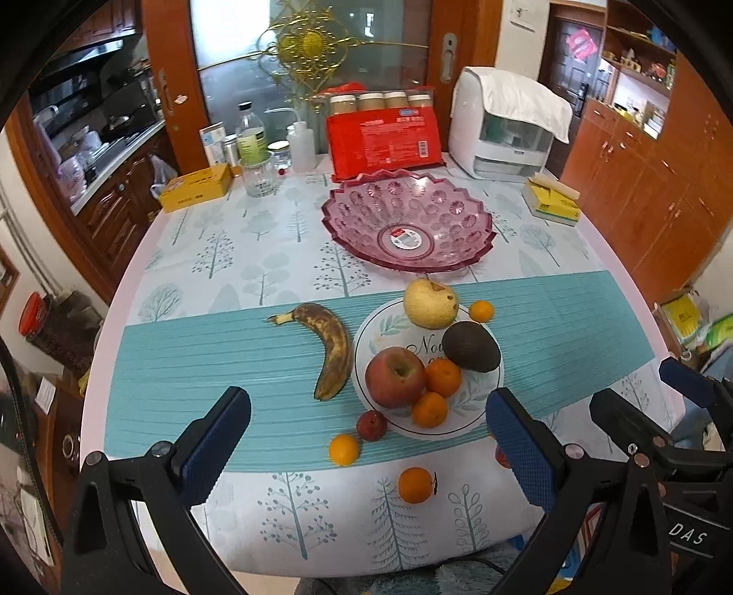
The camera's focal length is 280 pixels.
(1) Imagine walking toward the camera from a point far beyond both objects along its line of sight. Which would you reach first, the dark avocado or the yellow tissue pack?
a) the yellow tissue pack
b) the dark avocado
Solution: a
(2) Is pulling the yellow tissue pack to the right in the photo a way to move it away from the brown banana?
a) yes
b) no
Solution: a
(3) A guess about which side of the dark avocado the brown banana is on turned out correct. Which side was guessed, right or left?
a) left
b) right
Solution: a
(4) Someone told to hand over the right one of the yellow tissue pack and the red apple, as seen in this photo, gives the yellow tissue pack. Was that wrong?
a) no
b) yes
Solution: a
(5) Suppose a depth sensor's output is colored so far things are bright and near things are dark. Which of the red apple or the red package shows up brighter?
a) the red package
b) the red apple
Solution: a
